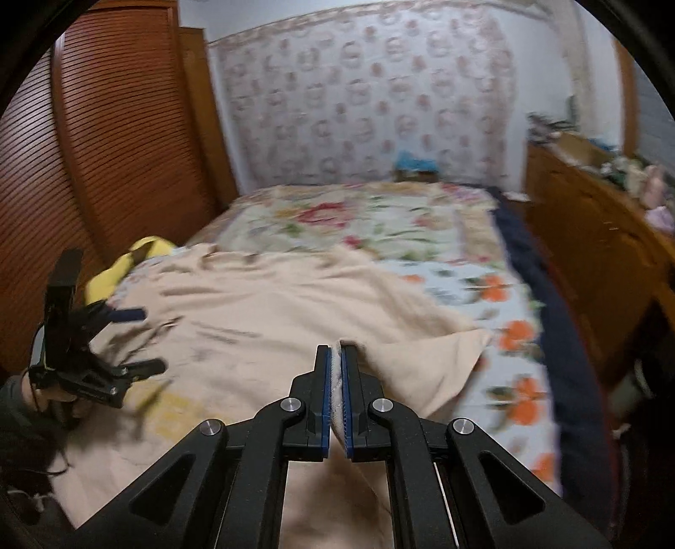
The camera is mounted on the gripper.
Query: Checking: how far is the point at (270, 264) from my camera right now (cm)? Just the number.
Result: 35.7
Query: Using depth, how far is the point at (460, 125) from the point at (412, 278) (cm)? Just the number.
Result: 180.5
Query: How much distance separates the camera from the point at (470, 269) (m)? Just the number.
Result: 0.297
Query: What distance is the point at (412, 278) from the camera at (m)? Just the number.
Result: 0.297
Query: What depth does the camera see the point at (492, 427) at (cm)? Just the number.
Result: 15.9
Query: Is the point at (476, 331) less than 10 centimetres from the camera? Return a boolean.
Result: false
